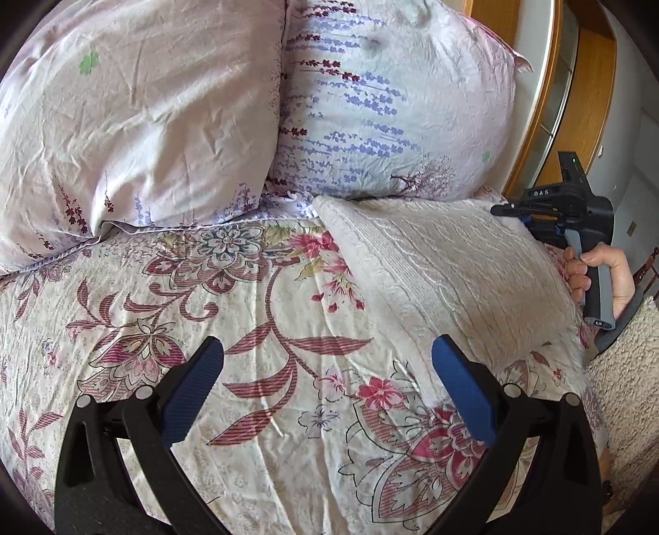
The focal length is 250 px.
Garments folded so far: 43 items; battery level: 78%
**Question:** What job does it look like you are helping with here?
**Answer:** It looks like folding a knit garment on a bed using hand-held grippers.

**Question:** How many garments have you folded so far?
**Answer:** 43 items

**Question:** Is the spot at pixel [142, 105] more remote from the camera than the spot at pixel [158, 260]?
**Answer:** Nope

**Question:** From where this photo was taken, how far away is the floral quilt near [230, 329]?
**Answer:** Around 17.2 cm

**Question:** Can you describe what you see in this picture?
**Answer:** A cream knit item lies folded on a bed with a floral cover and two pillows, while a person's hand at the right holds a black and grey gripper device and another gripper's jaws show at the bottom.

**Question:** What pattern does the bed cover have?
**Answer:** It has a pattern of dark red and pink flowers and curling leaves on a pale background.

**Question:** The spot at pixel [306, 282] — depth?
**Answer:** Around 21.9 cm

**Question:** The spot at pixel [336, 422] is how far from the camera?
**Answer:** Around 13.6 cm

